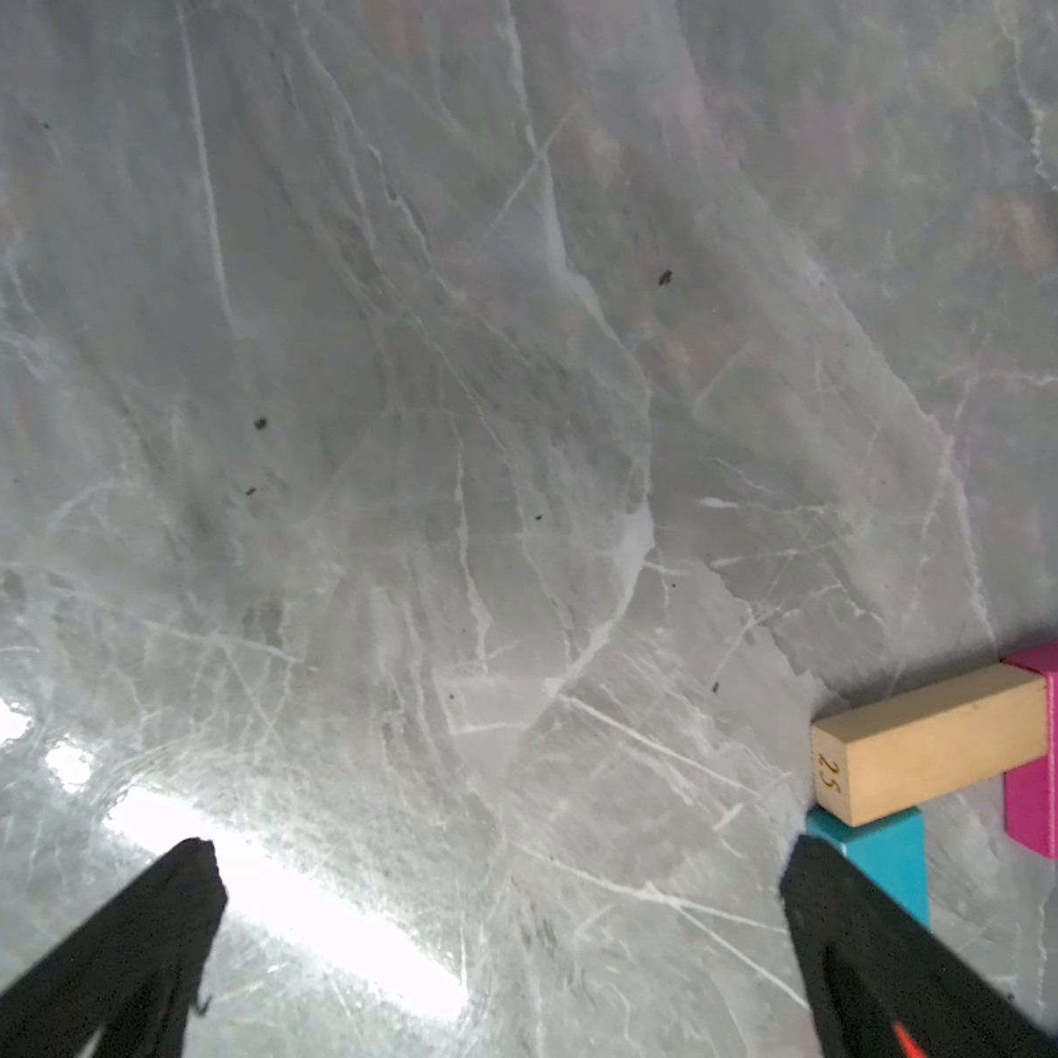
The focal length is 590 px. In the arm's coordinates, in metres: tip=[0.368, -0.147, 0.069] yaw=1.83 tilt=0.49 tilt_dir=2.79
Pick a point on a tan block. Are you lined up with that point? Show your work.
Tan block: at (902, 751)
Spot straight below the gripper: (453, 728)
Error right in the image ≈ 0.127 m
Error up in the image ≈ -0.015 m
Image right, in the arm's axes = (cos(yaw), sin(yaw)) = (cos(1.83), sin(1.83)) = (-0.256, 0.967)
Image up, in the arm's axes = (-sin(yaw), cos(yaw)) = (-0.967, -0.256)
Move = error right * image right + error up * image up = 0.127 * (-0.256, 0.967) + (-0.015) * (-0.967, -0.256) = (-0.018, 0.127) m
Target = tip + move = (0.368, -0.147) + (-0.018, 0.127) = (0.350, -0.020) m
Length of the move = sqrt((-0.018)^2 + 0.127^2) = 0.128 m
Lined up (within 0.02 m)? 0.128 >= 0.02, so no
